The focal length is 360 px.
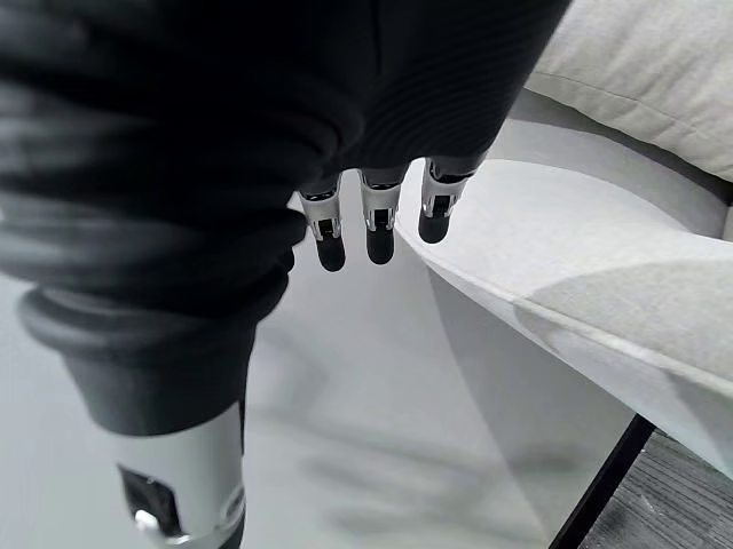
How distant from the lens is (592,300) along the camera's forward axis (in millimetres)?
192

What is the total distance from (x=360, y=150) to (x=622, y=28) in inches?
12.35

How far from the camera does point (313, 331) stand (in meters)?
0.531

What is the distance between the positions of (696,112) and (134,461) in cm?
41.9

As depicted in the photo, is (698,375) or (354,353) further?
(354,353)

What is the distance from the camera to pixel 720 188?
1.206 ft

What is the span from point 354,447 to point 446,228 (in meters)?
0.476

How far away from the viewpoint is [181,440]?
62 mm

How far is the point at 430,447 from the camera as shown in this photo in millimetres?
588

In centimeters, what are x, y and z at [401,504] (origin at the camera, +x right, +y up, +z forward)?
(8.4, -34.5, 58.7)

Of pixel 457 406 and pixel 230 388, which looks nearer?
pixel 230 388

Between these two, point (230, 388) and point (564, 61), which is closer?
point (230, 388)

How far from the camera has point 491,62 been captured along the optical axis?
67mm

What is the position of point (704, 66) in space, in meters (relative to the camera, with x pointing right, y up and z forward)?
(0.262, 0.166, 0.260)

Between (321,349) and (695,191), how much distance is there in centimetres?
46.3

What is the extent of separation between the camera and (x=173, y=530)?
2.72 inches

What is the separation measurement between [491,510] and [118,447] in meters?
0.722

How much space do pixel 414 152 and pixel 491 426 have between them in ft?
2.010

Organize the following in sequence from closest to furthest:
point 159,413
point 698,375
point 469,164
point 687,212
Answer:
point 159,413, point 469,164, point 698,375, point 687,212

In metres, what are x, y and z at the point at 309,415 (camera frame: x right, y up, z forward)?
(-0.059, -0.186, 0.541)

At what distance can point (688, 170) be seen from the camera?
35.9 centimetres

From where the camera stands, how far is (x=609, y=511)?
70.6 centimetres

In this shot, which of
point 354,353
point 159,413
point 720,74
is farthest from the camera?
point 354,353
